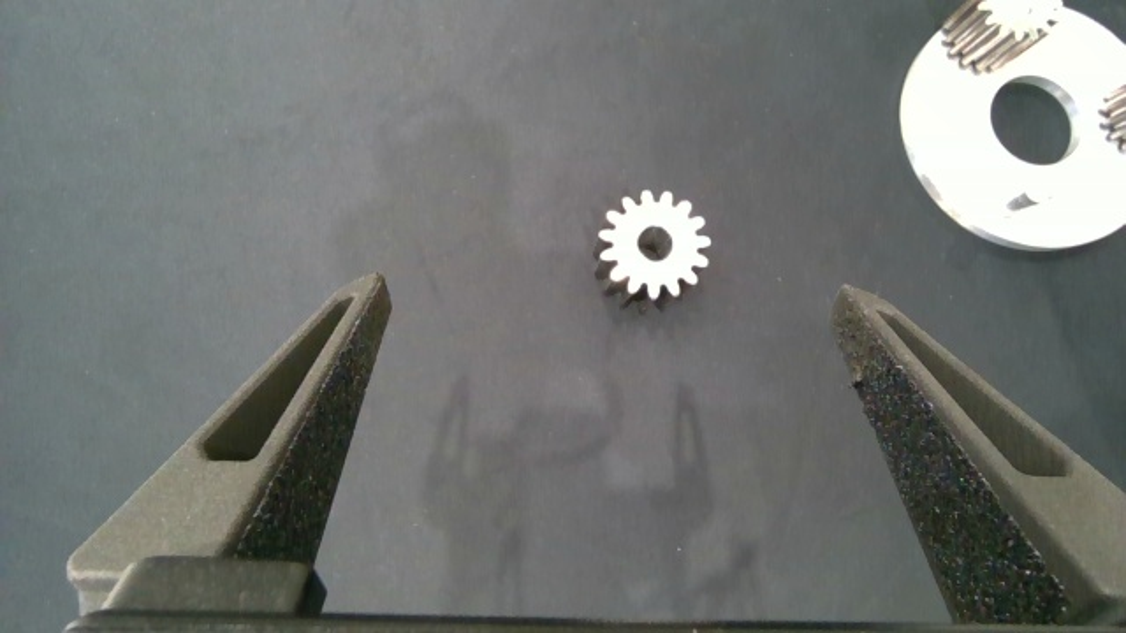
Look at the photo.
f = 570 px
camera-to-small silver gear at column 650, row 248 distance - 27.6cm
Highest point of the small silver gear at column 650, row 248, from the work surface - 3.1cm
